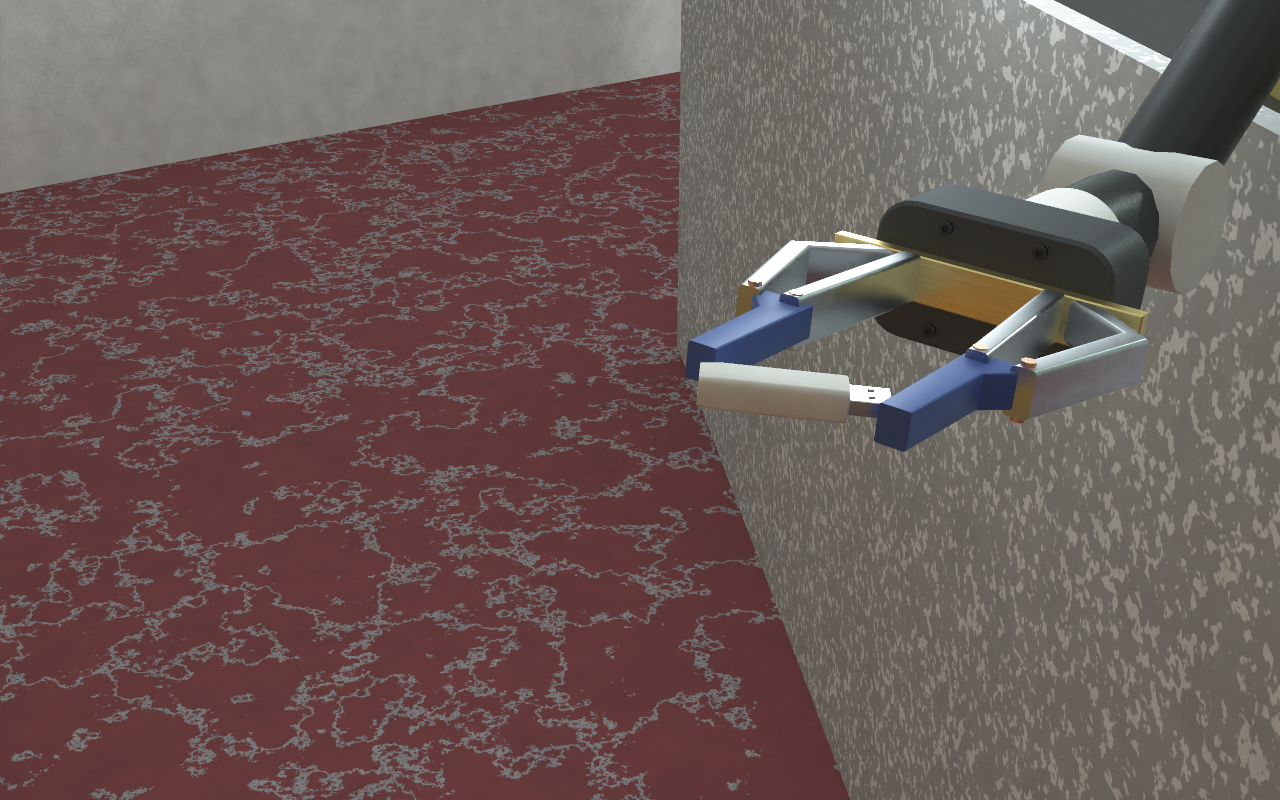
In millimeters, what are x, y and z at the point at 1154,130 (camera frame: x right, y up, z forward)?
(211, 110, 633)

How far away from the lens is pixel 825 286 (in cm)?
48.9

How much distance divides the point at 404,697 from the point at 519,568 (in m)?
0.31

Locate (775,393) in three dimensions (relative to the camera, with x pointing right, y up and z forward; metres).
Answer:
(0.037, 0.002, 0.420)

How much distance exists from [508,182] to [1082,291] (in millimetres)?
3169

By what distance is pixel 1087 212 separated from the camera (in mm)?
557

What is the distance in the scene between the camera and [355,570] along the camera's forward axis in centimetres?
202.5

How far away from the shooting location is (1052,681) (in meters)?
1.03

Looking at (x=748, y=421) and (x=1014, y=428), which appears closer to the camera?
(x=1014, y=428)

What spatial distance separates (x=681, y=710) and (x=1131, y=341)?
4.388 feet

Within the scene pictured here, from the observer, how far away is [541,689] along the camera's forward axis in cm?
178.6

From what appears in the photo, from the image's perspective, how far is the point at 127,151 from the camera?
367.3cm

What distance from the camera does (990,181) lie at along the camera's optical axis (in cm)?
109.7

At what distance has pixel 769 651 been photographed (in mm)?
1857

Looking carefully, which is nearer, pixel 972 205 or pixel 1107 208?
pixel 972 205

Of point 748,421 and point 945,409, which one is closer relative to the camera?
point 945,409

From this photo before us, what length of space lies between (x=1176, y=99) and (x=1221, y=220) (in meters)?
0.05

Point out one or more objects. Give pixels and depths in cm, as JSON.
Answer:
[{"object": "USB stick", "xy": [785, 393], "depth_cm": 42.0}]
